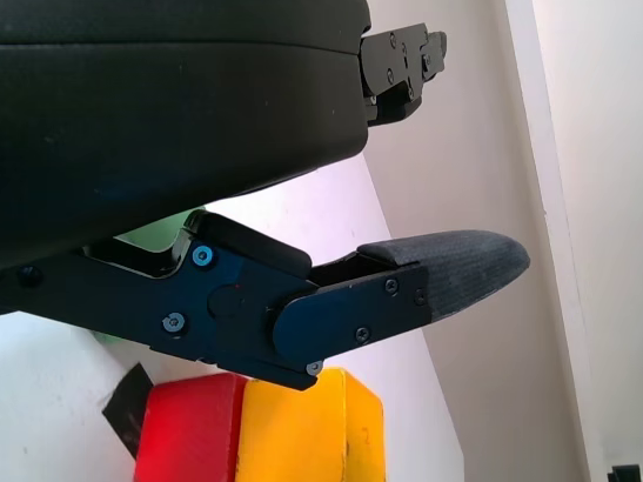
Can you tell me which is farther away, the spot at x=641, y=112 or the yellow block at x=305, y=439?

the spot at x=641, y=112

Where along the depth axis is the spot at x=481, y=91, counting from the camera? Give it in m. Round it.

0.61 metres

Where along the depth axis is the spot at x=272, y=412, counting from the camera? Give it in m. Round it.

0.19 metres

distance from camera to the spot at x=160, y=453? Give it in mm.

185 millimetres

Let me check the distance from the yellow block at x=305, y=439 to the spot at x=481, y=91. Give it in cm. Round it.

56 centimetres

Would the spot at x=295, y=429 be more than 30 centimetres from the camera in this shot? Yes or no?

no

